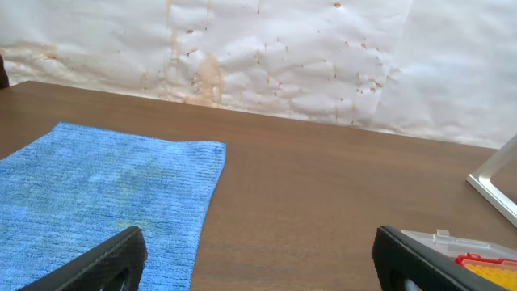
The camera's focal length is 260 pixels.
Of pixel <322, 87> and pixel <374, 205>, pixel <322, 87> is higher.
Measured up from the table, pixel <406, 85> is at 11.0 centimetres.
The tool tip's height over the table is 16.5 centimetres.
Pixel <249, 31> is 16.7 centimetres above the table.
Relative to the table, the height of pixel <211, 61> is 9.6 centimetres.
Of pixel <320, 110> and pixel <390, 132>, pixel <390, 132> is lower.
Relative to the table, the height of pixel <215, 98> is 1.8 centimetres.
